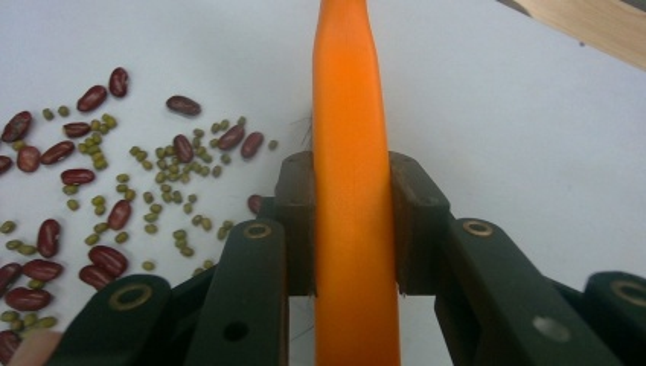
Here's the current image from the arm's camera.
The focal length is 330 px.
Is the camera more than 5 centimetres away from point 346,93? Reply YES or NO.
YES

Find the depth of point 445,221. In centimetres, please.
7.5

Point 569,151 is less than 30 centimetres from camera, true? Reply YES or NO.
YES

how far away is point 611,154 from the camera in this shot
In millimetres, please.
198

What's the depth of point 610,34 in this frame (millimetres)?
254

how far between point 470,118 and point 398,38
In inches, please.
2.7

